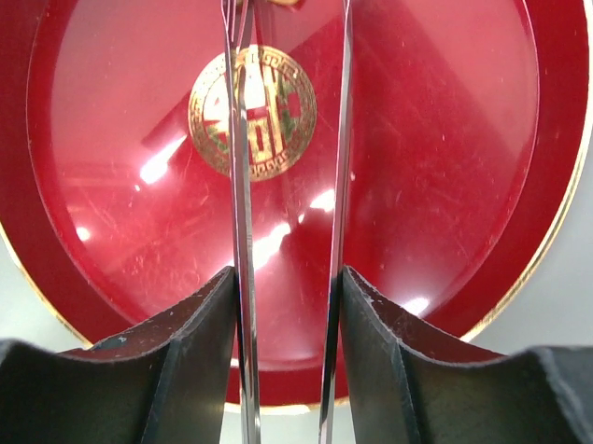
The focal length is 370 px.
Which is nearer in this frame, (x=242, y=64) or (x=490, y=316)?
(x=490, y=316)

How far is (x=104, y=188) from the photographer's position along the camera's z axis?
21.3 centimetres

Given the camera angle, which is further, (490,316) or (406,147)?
(406,147)

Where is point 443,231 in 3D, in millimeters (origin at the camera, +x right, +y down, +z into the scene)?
(73, 5, 182)

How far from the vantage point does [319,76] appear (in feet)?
0.614

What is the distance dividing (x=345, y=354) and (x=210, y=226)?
11.0 cm

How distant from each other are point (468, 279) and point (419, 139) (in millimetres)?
74

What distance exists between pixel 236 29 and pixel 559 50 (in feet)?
0.499

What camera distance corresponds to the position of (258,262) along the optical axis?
0.198 metres

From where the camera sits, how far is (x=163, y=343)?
0.073m

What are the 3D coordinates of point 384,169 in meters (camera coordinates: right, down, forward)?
(0.044, -0.027, 0.185)

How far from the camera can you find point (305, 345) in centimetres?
19.7

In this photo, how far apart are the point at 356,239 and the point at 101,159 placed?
153mm

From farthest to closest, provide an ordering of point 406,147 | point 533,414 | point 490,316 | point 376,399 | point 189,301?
point 406,147 → point 490,316 → point 189,301 → point 376,399 → point 533,414

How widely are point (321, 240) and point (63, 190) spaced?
15.8 cm

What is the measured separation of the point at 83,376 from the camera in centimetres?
4.2

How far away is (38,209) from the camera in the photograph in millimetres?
217

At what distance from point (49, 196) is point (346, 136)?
181mm

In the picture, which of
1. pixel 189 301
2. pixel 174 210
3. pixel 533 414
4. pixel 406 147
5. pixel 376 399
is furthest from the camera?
pixel 174 210

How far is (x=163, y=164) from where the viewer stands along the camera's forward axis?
0.205 meters

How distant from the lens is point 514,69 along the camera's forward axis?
6.75 inches

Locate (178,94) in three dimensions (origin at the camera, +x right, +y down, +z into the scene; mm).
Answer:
(-65, -70, 201)

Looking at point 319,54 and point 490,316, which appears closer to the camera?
point 490,316
